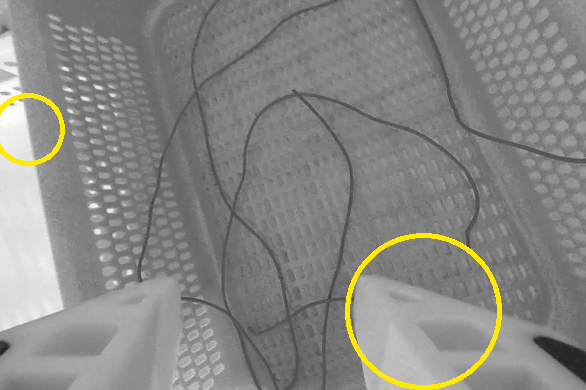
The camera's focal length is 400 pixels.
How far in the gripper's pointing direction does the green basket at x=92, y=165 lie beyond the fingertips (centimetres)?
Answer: 13.2 cm
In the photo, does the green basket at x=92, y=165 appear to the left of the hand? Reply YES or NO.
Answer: YES
